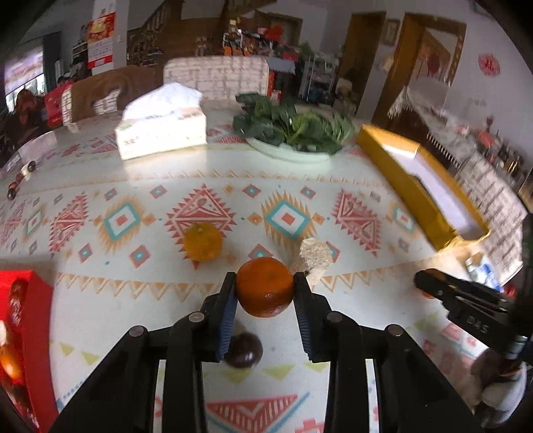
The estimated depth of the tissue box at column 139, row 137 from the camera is 23.5 centimeters.
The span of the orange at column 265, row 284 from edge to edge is 3.1 centimeters.
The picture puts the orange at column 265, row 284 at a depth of 10.3 centimeters.
